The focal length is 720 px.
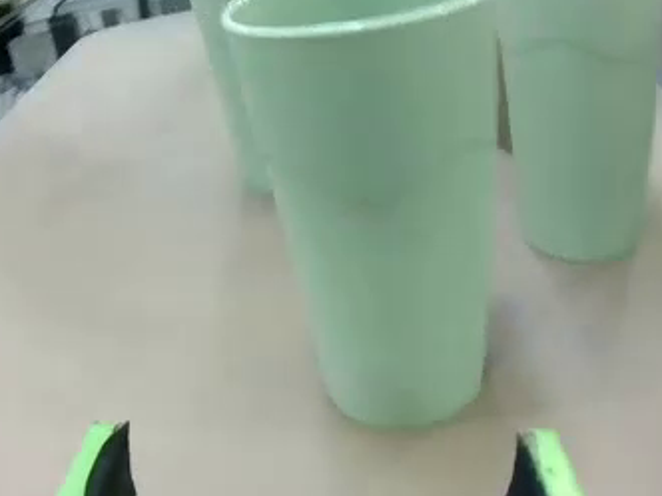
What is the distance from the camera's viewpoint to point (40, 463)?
28.3 centimetres

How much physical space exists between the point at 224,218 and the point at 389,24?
0.917ft

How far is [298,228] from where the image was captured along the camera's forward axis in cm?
24.0

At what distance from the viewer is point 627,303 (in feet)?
1.043

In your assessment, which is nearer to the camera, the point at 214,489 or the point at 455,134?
the point at 455,134

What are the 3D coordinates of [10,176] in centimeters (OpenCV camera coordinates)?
(-27.5, -6.1, 57.1)

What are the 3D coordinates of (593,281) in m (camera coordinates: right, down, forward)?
(0.130, 0.017, 0.338)

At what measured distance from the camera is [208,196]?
47.5 cm

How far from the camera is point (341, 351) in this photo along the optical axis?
0.265m

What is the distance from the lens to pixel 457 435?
0.270m

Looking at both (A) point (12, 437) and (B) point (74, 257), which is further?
(B) point (74, 257)

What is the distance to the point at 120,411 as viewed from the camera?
0.307m

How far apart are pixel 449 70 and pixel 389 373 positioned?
4.54 inches

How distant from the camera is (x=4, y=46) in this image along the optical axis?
2563mm

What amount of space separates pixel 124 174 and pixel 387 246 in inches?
14.06

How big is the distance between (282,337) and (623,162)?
18.4cm

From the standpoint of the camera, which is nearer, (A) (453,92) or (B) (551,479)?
(B) (551,479)

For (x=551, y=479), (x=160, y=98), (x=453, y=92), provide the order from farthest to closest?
(x=160, y=98) > (x=453, y=92) > (x=551, y=479)

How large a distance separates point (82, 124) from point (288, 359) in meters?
0.426

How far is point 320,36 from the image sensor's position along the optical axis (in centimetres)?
18.6

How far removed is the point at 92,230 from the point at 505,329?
0.924 feet

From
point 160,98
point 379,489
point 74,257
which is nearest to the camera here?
point 379,489

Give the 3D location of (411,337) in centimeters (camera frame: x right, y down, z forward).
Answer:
(2.8, 3.1, 24.9)
